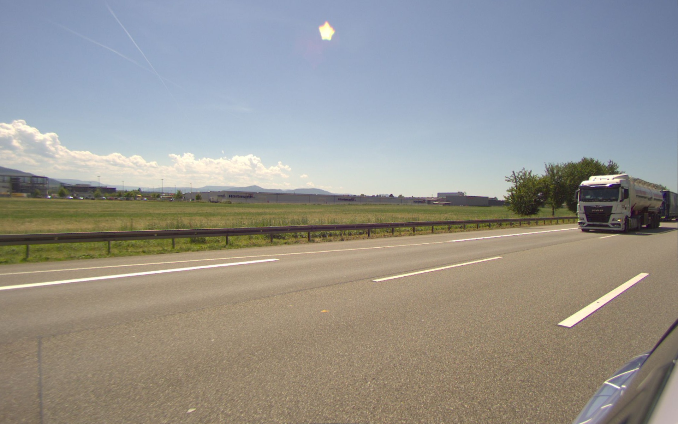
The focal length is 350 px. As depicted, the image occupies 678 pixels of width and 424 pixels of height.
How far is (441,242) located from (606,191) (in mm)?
17849

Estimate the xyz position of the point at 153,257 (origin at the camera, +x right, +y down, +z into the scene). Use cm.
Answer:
(-529, 139, 1026)

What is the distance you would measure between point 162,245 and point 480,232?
1685 centimetres

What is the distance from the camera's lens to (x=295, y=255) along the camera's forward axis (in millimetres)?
10639

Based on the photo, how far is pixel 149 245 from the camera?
14.1m

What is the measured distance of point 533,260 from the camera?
32.4 feet

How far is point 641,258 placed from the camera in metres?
10.5

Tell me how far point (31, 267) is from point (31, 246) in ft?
14.3

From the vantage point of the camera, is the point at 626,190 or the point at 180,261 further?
the point at 626,190

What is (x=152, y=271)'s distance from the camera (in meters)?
8.40

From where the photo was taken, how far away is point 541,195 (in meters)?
48.3

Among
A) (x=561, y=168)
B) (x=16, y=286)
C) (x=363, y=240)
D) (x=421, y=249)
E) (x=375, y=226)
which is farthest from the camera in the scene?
(x=561, y=168)

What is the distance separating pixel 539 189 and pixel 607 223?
944 inches

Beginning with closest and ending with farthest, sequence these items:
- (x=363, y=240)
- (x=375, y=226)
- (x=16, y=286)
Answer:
(x=16, y=286), (x=363, y=240), (x=375, y=226)

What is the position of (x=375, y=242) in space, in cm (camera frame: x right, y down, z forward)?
(171, 141, 1468)

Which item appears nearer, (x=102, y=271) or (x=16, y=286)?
(x=16, y=286)

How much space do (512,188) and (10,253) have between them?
159 feet

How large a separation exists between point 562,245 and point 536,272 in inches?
292

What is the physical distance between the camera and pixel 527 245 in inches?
548

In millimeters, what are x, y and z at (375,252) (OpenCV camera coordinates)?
(1376, 1408, 11660)

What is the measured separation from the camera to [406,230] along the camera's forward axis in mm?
21381

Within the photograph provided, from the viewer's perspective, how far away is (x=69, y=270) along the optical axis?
8.18m

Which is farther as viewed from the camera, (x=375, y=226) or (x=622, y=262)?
(x=375, y=226)
